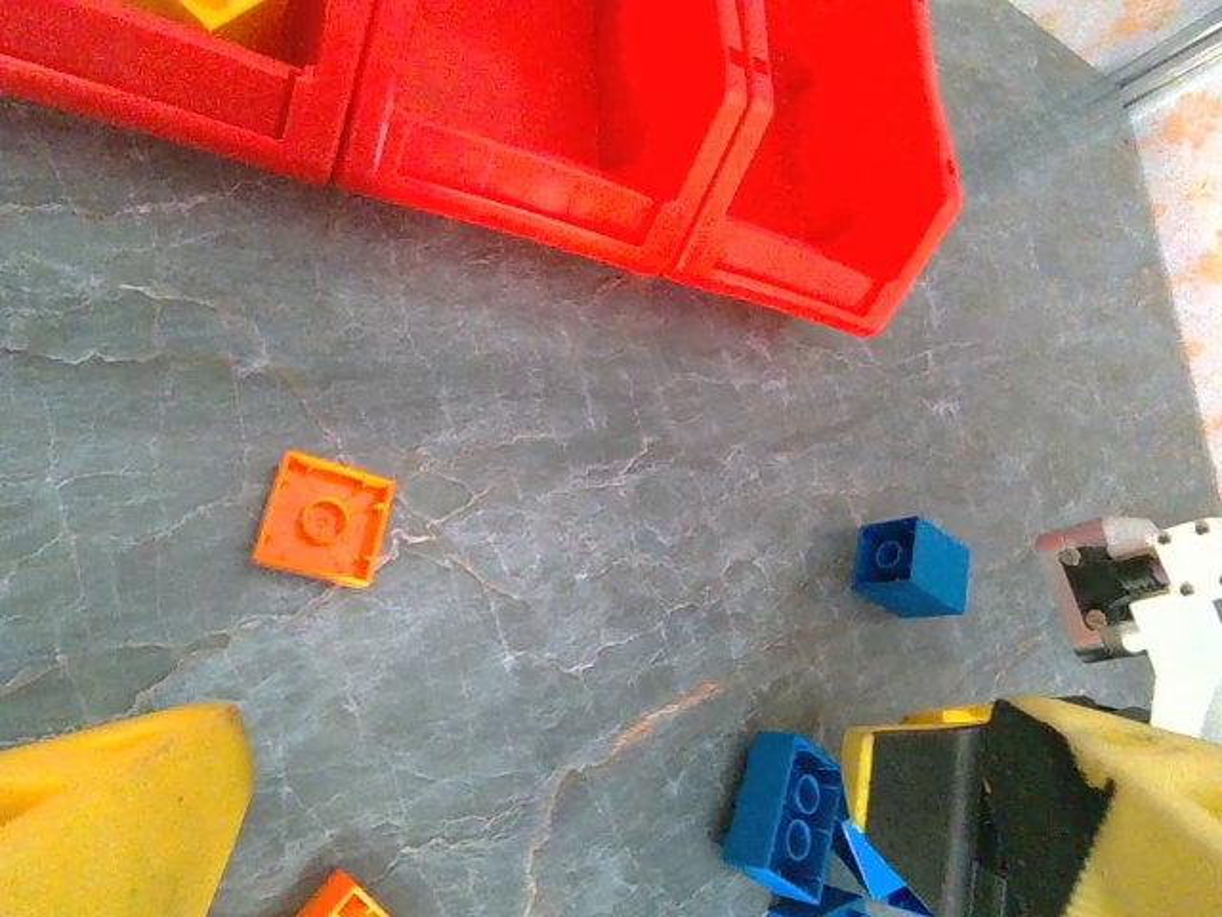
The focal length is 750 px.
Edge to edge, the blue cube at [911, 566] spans 50 mm.
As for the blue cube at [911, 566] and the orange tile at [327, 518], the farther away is the blue cube.
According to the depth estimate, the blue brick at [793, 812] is 265 mm from the camera.
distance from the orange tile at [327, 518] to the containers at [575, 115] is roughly 197 mm
